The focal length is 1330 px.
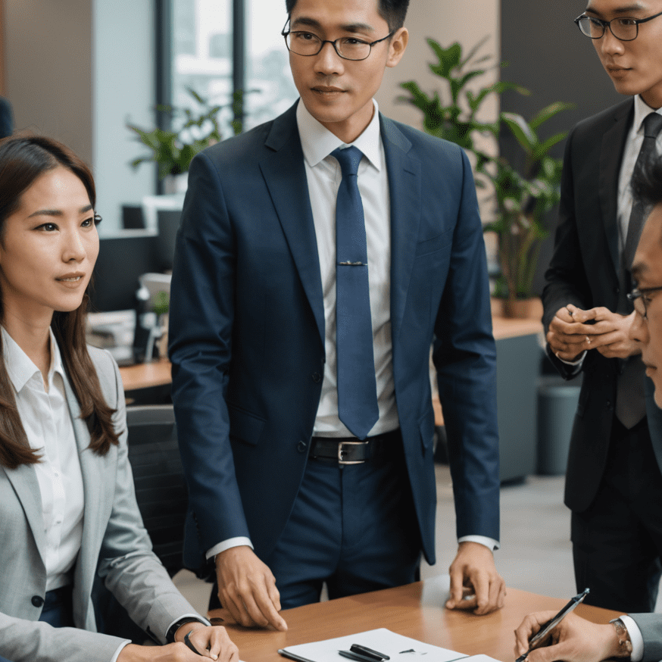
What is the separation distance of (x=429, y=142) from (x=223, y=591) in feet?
3.33

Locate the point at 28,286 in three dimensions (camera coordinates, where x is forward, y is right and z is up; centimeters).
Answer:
(229, -52, 8)

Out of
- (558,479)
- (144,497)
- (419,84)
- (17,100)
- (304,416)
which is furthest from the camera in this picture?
(17,100)

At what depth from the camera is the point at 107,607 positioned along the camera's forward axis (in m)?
2.51

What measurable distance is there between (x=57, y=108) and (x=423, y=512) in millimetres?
10594

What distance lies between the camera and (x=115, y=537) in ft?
7.88

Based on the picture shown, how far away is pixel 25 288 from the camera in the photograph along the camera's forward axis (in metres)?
2.30

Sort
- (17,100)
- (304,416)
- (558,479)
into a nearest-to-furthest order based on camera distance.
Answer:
(304,416)
(558,479)
(17,100)

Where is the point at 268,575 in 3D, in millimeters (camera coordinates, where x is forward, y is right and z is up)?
(2246, -106, -416)

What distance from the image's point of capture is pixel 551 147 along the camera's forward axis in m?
8.08

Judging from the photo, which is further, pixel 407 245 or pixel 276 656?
pixel 407 245

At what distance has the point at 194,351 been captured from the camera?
98.7 inches

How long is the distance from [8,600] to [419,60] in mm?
8394

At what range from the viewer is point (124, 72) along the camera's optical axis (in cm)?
1248

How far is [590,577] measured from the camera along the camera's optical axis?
2882 mm

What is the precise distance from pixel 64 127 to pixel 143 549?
10.4 metres

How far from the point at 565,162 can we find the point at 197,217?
99 cm

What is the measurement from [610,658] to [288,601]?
71 cm

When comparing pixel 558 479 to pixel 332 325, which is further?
pixel 558 479

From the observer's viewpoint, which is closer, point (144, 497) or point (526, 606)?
point (526, 606)

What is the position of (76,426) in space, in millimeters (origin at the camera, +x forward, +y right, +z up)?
(2325, -449, -167)

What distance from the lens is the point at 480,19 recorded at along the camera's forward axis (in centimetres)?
966

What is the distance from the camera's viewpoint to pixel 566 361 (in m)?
2.76
